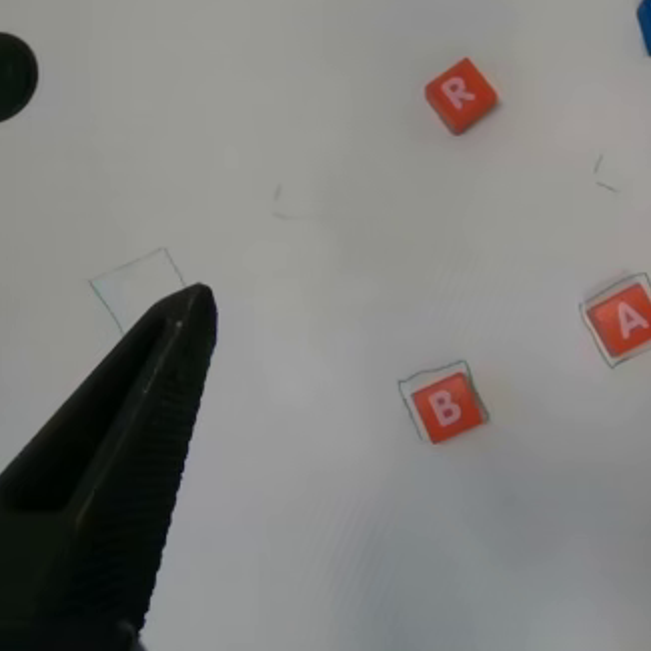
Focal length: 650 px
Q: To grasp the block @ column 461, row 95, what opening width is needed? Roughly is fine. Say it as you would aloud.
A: three centimetres
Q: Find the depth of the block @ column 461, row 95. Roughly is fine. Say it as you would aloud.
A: thirty-six centimetres
